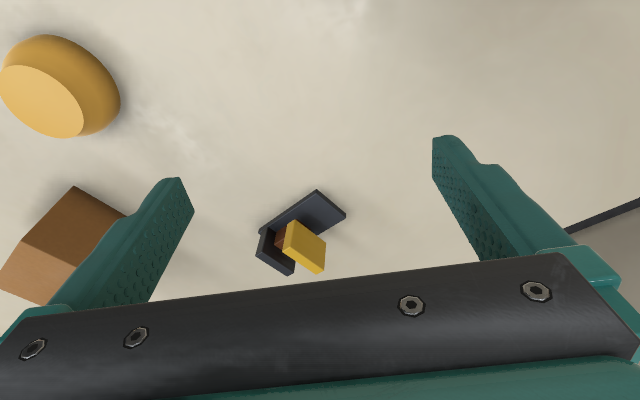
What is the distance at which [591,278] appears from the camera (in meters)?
0.070

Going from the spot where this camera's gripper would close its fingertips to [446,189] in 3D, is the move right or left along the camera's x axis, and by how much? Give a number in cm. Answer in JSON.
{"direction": "right", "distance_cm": 5.5}

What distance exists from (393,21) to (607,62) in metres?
0.238

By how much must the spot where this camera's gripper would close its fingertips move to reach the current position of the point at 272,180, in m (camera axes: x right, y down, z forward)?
(-0.066, -0.019, 0.359)

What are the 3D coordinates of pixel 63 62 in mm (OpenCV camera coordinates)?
(-283, -152, 374)

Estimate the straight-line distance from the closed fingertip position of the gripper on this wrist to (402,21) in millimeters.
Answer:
284

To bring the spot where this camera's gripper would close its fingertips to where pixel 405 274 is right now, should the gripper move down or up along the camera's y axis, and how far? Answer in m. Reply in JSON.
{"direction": "down", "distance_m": 0.025}

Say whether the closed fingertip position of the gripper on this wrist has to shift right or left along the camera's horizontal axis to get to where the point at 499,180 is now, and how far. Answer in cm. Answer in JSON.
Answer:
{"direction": "right", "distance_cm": 6.3}

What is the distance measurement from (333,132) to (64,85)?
0.310 metres

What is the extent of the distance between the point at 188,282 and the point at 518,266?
0.740 m

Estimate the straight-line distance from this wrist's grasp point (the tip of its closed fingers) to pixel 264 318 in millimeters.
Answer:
96

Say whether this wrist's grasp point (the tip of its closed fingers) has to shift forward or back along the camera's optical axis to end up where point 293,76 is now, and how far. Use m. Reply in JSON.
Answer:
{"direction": "forward", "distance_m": 0.250}

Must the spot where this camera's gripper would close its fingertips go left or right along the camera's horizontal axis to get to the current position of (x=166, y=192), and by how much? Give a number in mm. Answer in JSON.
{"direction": "left", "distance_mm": 57}

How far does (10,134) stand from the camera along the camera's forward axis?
0.488 meters

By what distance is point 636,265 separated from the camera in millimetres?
1315

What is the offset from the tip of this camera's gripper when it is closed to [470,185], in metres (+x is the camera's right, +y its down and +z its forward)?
(0.054, 0.006, -0.044)

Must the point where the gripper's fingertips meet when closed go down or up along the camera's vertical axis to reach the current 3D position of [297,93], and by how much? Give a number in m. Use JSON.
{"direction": "up", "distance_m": 0.120}

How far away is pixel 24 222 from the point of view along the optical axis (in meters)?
0.618

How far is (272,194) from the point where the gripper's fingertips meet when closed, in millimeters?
384

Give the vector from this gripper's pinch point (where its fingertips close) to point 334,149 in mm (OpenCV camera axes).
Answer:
(26, -59, 314)
